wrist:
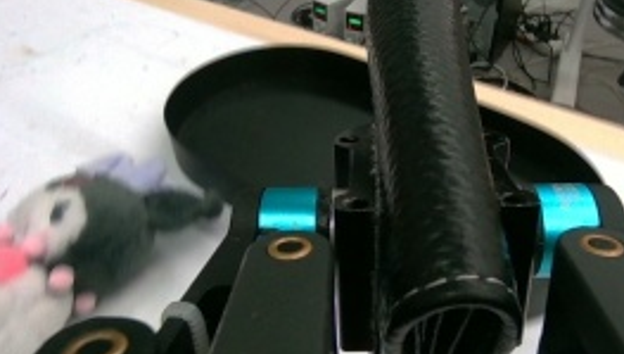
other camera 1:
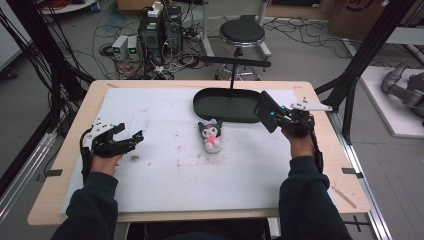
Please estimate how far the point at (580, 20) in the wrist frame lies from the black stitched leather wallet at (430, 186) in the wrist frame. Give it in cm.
~178.3 cm
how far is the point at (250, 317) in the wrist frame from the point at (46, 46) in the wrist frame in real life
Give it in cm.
~50.6 cm
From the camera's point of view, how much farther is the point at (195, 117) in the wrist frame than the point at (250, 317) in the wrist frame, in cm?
~32.9 cm
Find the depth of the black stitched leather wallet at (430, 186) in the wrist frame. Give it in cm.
~8.1 cm
